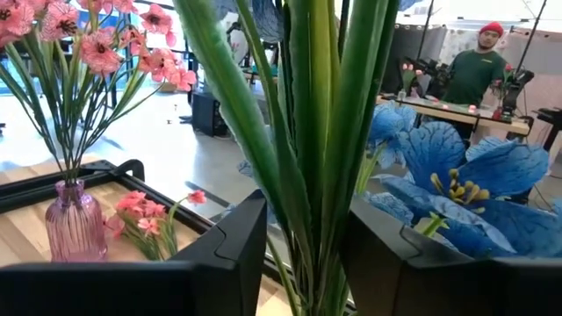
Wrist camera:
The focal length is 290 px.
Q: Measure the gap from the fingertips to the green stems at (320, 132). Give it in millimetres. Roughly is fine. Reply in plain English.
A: The gap between the jaw tips and the green stems at (320, 132) is about 34 mm.
